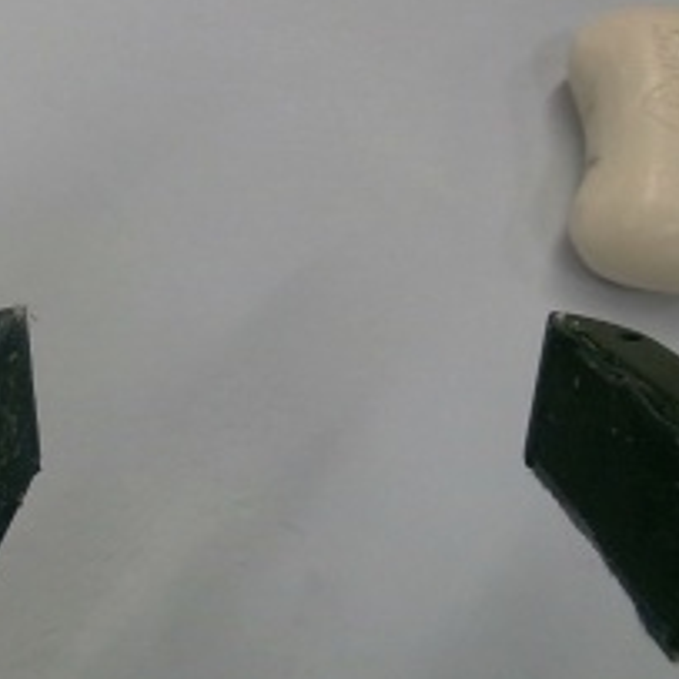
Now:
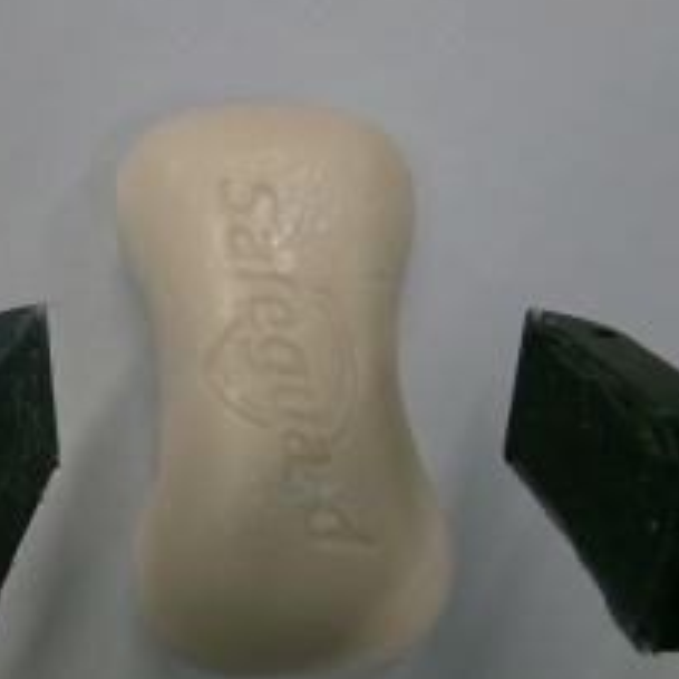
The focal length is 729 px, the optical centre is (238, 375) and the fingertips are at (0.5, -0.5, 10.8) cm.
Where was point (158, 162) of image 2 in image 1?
[612, 20]
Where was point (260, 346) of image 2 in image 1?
[674, 96]
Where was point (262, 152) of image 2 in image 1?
[676, 17]
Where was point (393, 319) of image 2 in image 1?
out of view
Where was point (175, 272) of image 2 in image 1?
[621, 66]
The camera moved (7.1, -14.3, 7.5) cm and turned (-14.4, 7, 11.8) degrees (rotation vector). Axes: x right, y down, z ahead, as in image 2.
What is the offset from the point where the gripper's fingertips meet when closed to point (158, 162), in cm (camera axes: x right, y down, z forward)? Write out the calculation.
Match in image 1: (612, 20)
Lens distortion: small
With the camera's turn undone = (612, 20) rotated by (14.4, -7, -11.8) degrees = (454, -291)
Shift in y = -291 - 162 = -453 px
Pixels from centre = -291 - 375 = -666 px
Depth = (focal length * move down - pixels from centre * move ahead) / shift = (729 * (-14.3) - (-666) * 7.5) / (-453) = (-10424.7 - (-4995)) / (-453) = -5429.7 / (-453) = 12.0 cm
Right of the camera = (x - centre x) * depth / focal length = (158 - 238) * 12.0 / 729 = -1.3 cm
Down from the camera = (y - centre y) * depth / focal length = (162 - 375) * 12.0 / 729 = -3.5 cm
From the fingertips = (right, down, depth) - fingertips = (-1.3, -3.5, 12.0) - (0.5, -0.5, 10.8) = (-1.8, -3.0, 1.2) cm
Would closing now pinch that exact spot? no
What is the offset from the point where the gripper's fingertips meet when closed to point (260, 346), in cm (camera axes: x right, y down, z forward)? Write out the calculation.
Match in image 1: (674, 96)
Lens distortion: small
With the camera's turn undone = (674, 96) rotated by (14.4, -7, -11.8) degrees = (527, -201)
Shift in y = -201 - 346 = -547 px
Pixels from centre = -201 - 375 = -576 px
Depth = (focal length * move down - pixels from centre * move ahead) / shift = (729 * (-14.3) - (-576) * 7.5) / (-547) = (-10424.7 - (-4320)) / (-547) = -6104.7 / (-547) = 11.2 cm
Right of the camera = (x - centre x) * depth / focal length = (260 - 238) * 11.2 / 729 = 0.3 cm
Down from the camera = (y - centre y) * depth / focal length = (346 - 375) * 11.2 / 729 = -0.4 cm
From the fingertips = (right, down, depth) - fingertips = (0.3, -0.4, 11.2) - (0.5, -0.5, 10.8) = (-0.2, 0.1, 0.4) cm
Would closing now pinch that exact spot? yes
